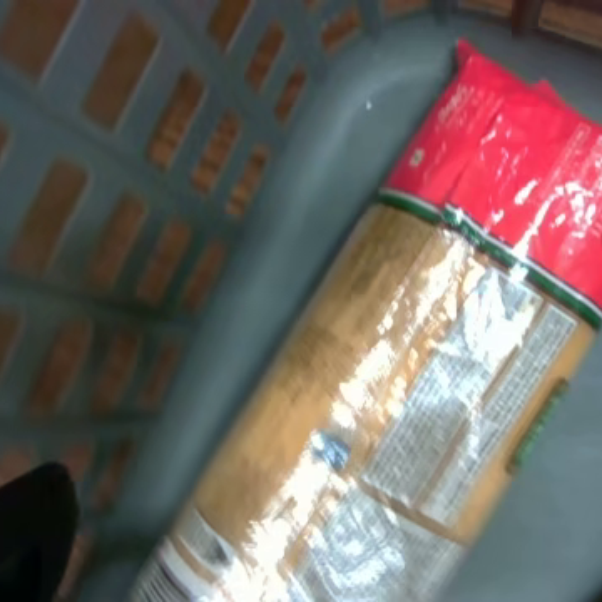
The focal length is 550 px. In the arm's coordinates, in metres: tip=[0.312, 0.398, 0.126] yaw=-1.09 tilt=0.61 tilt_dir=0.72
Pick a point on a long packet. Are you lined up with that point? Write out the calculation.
Long packet: pixel (357, 479)
Where the gripper would land, going straight down: (389, 445)
Offset right in the image ≈ -0.010 m
Offset up in the image ≈ -0.011 m
Image right, in the arm's axes = (cos(yaw), sin(yaw)) = (cos(-1.09), sin(-1.09)) = (0.462, -0.887)
Image up, in the arm's axes = (-sin(yaw), cos(yaw)) = (0.887, 0.462)
Move = offset right · image right + offset up · image up = -0.010 · (0.462, -0.887) + (-0.011) · (0.887, 0.462) = (-0.014, 0.004) m
New position = tip + move = (0.312, 0.398) + (-0.014, 0.004) = (0.298, 0.402) m
Length of the move = √((-0.014)² + 0.004²) = 0.015 m
Lined up (within 0.02 m)? 0.015 < 0.02, so yes
